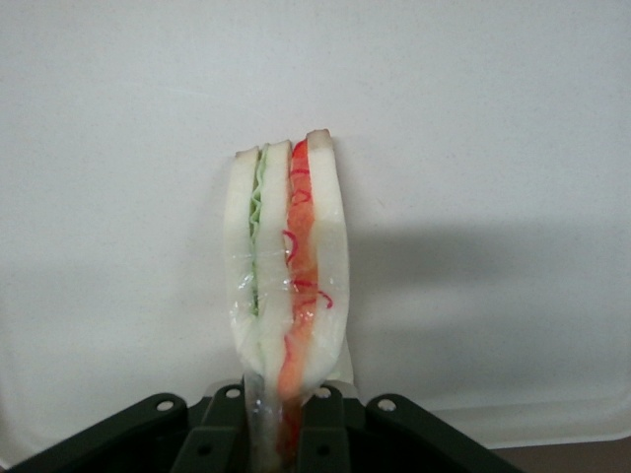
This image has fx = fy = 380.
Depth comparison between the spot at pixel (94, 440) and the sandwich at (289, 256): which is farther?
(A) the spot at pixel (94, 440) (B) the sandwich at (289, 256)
B
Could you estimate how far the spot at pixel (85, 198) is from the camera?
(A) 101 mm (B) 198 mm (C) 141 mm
B
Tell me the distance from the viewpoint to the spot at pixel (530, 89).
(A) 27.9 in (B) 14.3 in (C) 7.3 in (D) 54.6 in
C
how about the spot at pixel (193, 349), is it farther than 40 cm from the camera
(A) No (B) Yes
A
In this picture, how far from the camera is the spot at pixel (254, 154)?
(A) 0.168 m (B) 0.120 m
A
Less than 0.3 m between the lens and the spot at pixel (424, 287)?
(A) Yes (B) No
A
